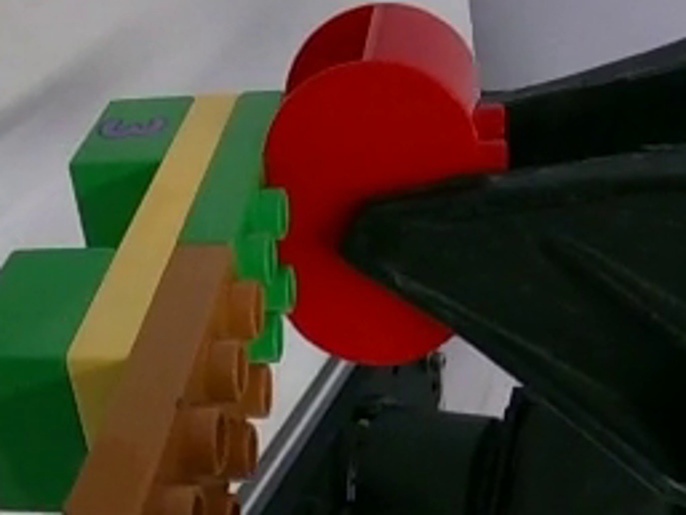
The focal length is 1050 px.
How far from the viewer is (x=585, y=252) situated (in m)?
0.193

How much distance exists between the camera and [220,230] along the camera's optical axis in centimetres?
16.8

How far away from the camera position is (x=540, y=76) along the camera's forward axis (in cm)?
66.1

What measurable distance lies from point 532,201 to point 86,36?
16.7cm

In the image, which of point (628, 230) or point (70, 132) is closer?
point (628, 230)

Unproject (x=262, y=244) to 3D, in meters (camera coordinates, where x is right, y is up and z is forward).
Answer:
(-0.013, 0.002, 0.170)

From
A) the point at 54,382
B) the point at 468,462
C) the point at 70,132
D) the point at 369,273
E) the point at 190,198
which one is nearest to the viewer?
the point at 54,382

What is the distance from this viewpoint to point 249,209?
177 millimetres

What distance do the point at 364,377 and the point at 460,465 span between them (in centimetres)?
6.7

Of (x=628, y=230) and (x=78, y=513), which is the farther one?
(x=628, y=230)

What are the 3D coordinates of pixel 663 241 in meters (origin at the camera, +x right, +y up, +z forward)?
(0.053, 0.002, 0.190)

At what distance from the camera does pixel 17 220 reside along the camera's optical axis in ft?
0.916

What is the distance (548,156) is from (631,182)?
0.045 meters

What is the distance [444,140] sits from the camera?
0.191 m

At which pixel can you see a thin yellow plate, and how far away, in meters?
(158, 222), 0.171 meters

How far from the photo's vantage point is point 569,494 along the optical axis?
398mm

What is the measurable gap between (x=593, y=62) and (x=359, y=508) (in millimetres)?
319

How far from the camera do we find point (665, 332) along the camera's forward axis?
0.196 m
